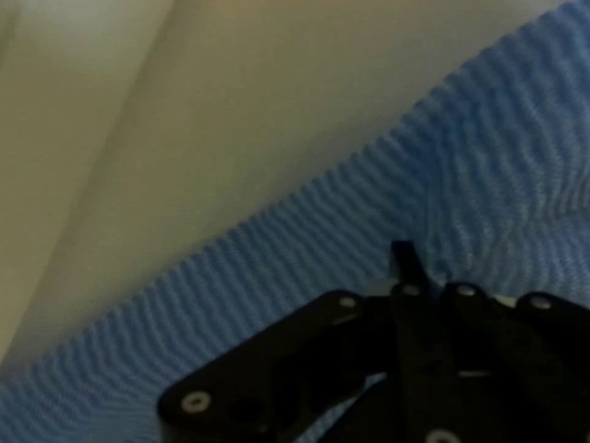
**I need to know: is the surface at column 176, row 229 over 10 centimetres from the camera?**
yes

**For this image, determine the depth of the cloth at pixel column 521, row 160. [centimeters]**
13.9 centimetres

